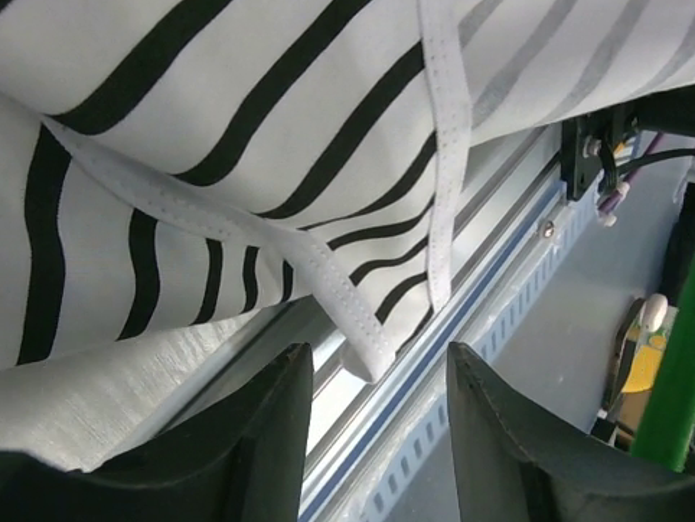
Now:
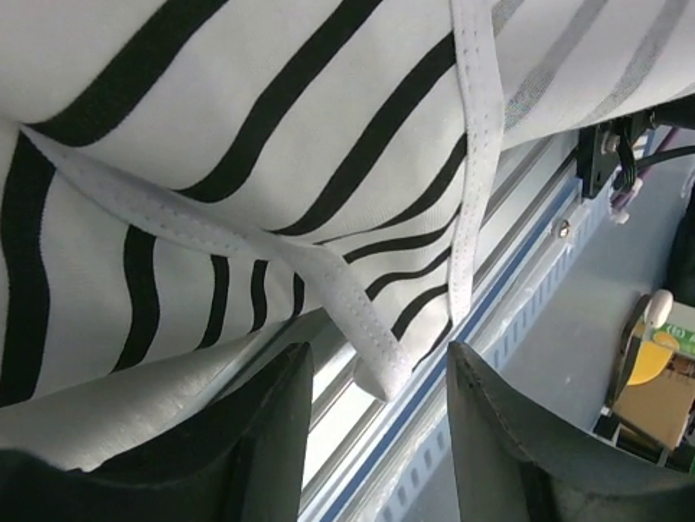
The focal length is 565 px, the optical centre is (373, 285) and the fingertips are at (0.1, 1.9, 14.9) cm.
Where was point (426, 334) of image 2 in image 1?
[408, 319]
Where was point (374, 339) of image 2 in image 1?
[358, 322]
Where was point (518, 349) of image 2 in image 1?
[506, 345]
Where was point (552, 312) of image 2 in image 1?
[541, 310]
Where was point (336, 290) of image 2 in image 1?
[321, 275]
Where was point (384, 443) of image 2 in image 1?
[373, 429]
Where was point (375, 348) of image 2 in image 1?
[360, 330]
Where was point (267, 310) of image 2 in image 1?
[258, 293]
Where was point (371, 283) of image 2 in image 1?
[354, 269]
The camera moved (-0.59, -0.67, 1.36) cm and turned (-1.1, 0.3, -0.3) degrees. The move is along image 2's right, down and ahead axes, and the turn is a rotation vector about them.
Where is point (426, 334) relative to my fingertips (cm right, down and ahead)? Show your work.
Same point in image 1: (408, 319)
Lens distortion: small
Corrected for the turn = (408, 319) rotated by (1.1, -0.3, 0.3) degrees = (405, 308)
Parallax in y = 308 − 334 = -26 px
Pixels from centre = 308 − 285 = 23 px
Depth = (focal length × move down − pixels from centre × move ahead) / parallax = (565 × (-0.67) − 23 × 1.36) / (-26) = (-378.55 − 31.28) / (-26) = -409.83 / (-26) = 15.8 cm
Right of the camera = (x − centre x) × depth / focal length = (426 − 373) × 15.8 / 565 = 1.5 cm
Down from the camera = (y − centre y) × depth / focal length = (334 − 285) × 15.8 / 565 = 1.4 cm
Offset = (right, down, depth) − fingertips = (1.5, 1.4, 15.8) − (0.1, 1.9, 14.9) = (1.4, -0.5, 0.9) cm
Between the fingers? maybe
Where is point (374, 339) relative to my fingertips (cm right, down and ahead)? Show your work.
Same point in image 1: (358, 322)
Lens distortion: small
Corrected for the turn = (358, 322) rotated by (1.1, -0.3, 0.3) degrees = (355, 311)
Parallax in y = 311 − 339 = -28 px
Pixels from centre = 311 − 285 = 26 px
Depth = (focal length × move down − pixels from centre × move ahead) / parallax = (565 × (-0.67) − 26 × 1.36) / (-28) = (-378.55 − 35.36) / (-28) = -413.91 / (-28) = 14.8 cm
Right of the camera = (x − centre x) × depth / focal length = (374 − 373) × 14.8 / 565 = 0.0 cm
Down from the camera = (y − centre y) × depth / focal length = (339 − 285) × 14.8 / 565 = 1.4 cm
Offset = (right, down, depth) − fingertips = (0.0, 1.4, 14.8) − (0.1, 1.9, 14.9) = (-0.1, -0.5, -0.1) cm
Between the fingers? yes
